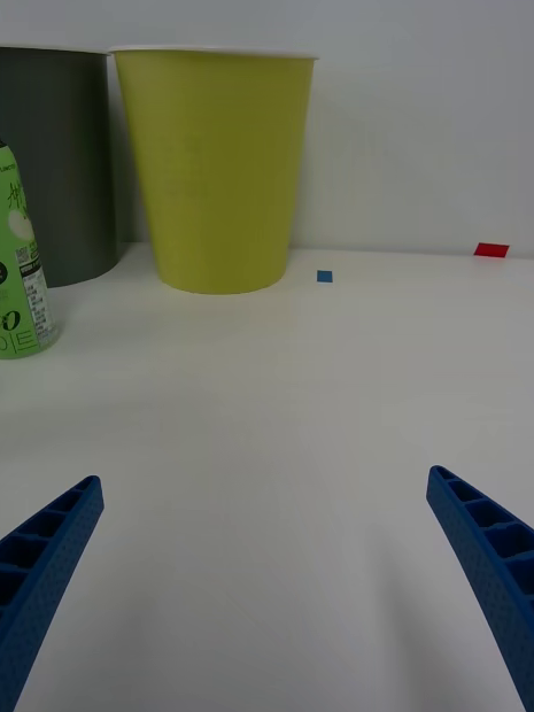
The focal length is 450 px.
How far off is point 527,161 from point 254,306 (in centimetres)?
41.4

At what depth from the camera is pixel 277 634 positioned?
19.6cm

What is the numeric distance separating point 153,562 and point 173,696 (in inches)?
2.39

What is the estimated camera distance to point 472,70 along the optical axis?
0.524 m

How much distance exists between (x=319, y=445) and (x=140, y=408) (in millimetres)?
131

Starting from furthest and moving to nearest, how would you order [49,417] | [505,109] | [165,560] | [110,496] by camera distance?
[505,109], [49,417], [110,496], [165,560]

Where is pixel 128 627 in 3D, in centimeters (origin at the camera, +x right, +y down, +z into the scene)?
(-6.1, 11.9, 19.6)

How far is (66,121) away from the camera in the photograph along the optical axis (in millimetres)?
433

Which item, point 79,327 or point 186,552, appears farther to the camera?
point 79,327

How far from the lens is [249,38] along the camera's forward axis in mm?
519

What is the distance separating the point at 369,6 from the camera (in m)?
0.497

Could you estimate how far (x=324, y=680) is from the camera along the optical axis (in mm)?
181

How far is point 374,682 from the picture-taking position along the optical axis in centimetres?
18.1

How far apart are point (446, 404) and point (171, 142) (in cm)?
33.1

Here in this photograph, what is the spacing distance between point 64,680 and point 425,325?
1.301 ft

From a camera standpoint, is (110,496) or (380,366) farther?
(380,366)

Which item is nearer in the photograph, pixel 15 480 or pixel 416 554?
pixel 416 554

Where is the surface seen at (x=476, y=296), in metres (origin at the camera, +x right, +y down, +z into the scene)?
(0.239, -0.068, 0.514)

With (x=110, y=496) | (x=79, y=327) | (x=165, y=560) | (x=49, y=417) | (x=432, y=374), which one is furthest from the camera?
(x=79, y=327)

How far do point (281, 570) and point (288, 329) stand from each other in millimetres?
252

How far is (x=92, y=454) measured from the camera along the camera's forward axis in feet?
0.936

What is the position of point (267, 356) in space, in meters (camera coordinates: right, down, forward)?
(0.000, 0.000, 0.391)

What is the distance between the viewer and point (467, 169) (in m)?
0.583
